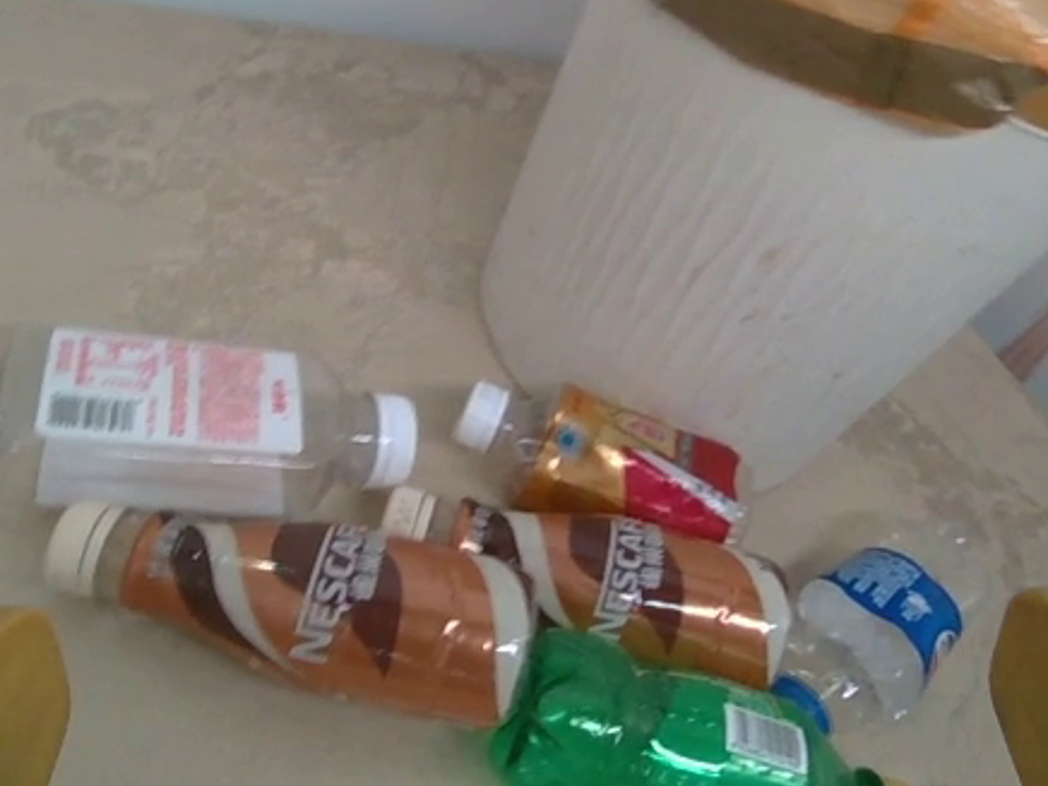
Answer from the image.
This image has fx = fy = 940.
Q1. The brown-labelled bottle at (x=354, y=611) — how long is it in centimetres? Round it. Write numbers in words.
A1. sixteen centimetres

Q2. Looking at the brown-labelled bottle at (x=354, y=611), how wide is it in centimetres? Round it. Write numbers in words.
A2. five centimetres

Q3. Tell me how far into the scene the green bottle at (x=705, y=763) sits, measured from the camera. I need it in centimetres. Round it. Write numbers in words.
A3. thirty-one centimetres

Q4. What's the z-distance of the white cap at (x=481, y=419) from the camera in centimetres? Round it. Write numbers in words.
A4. forty-one centimetres

